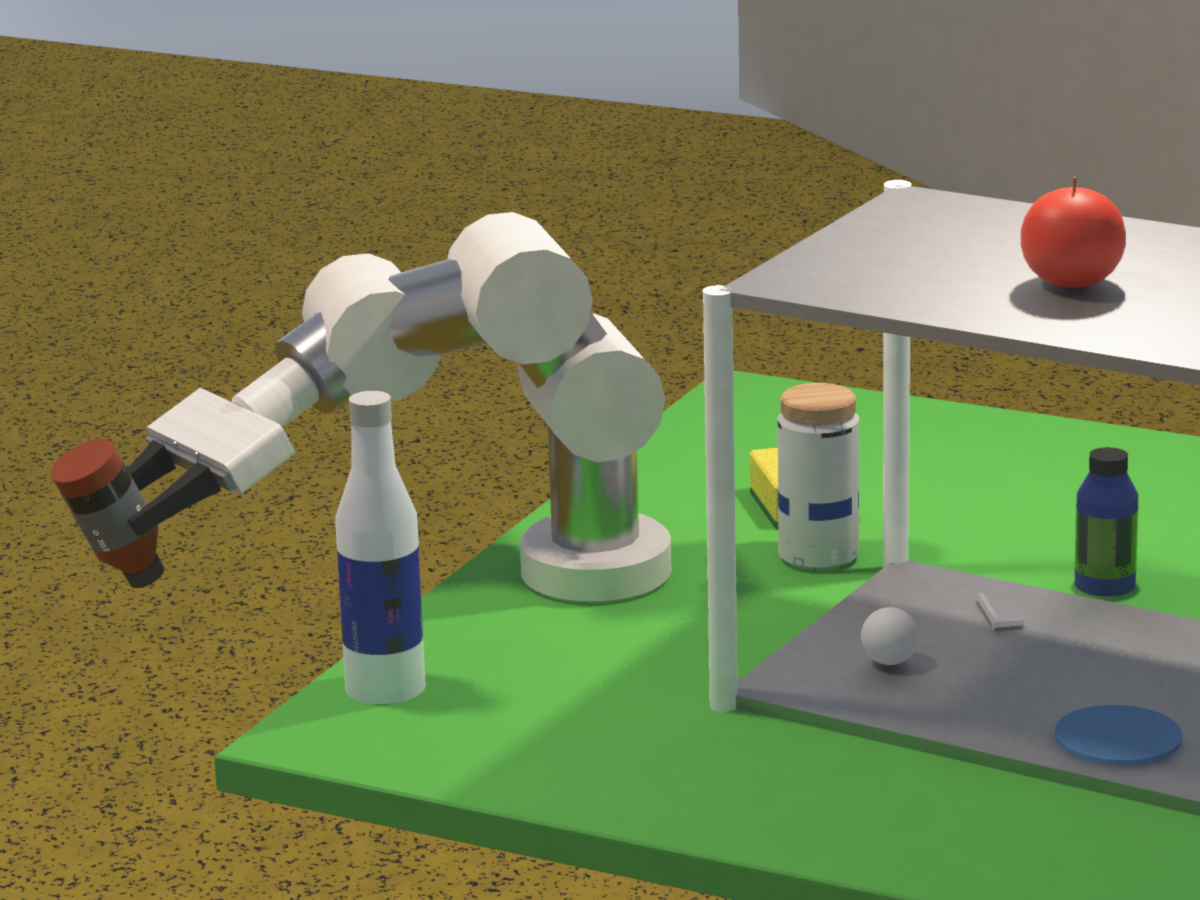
So how far away from us is the jar located at (x=818, y=477) in this picture? Roughly is fine. Write numbers in words.
two hundred seventy-four centimetres
Identify whichever of the coaster located at (x=1118, y=735) and the spot at pixel (x=747, y=142) lies farther from the camera.
the spot at pixel (x=747, y=142)
is the camera less than 100 centimetres away from the bottle located at (x=108, y=509)
no
